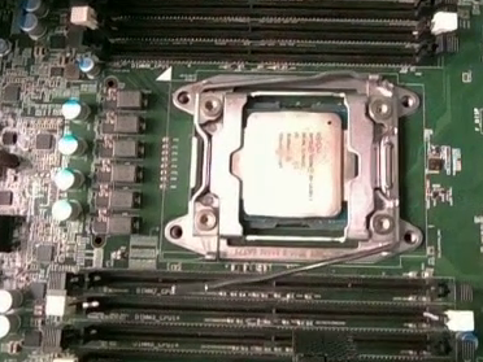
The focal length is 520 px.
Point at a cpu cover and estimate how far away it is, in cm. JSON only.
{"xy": [209, 166], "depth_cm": 20.7}
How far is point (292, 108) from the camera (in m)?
0.213
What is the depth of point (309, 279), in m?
0.201
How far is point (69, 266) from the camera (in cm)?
20.7
